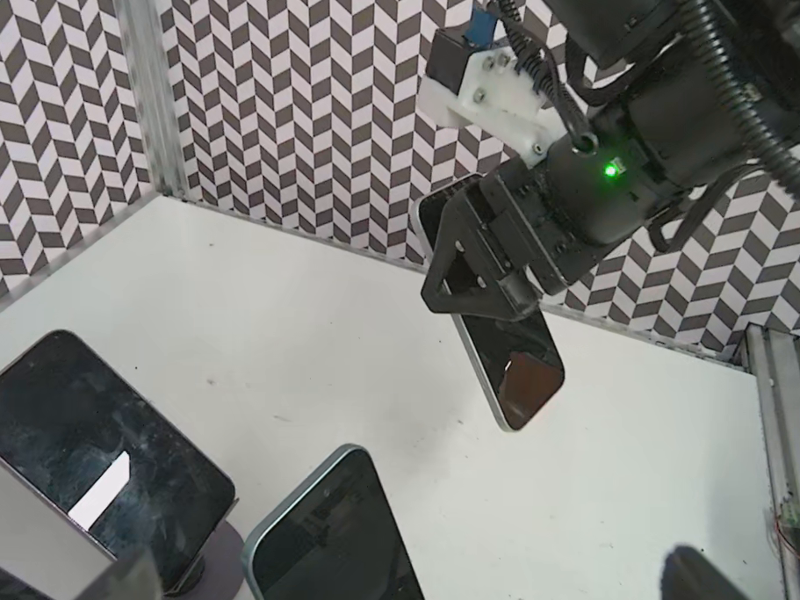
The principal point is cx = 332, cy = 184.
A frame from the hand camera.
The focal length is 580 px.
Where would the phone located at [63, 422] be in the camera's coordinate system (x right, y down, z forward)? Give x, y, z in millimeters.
(-190, 98, 331)
